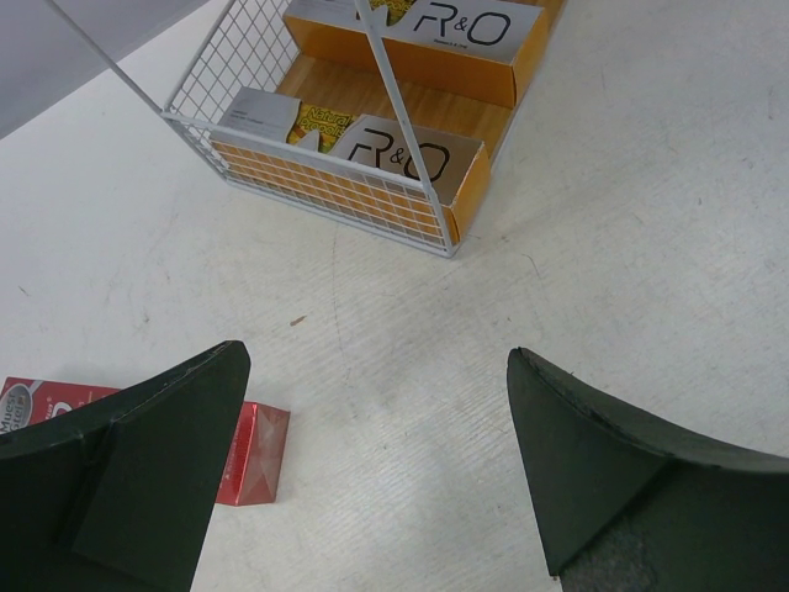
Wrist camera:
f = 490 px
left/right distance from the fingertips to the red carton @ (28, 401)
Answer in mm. 233 millimetres left.
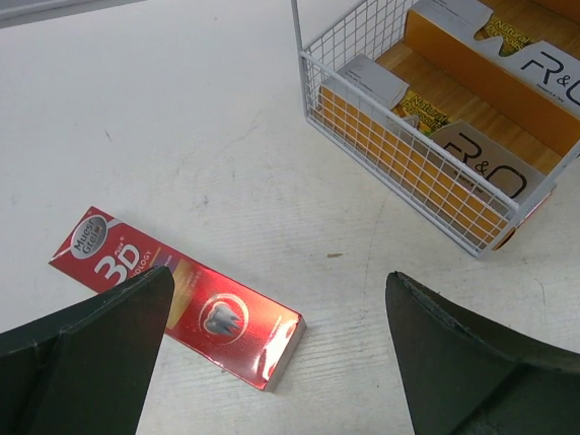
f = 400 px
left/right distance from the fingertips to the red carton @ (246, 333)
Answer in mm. 25 millimetres left.
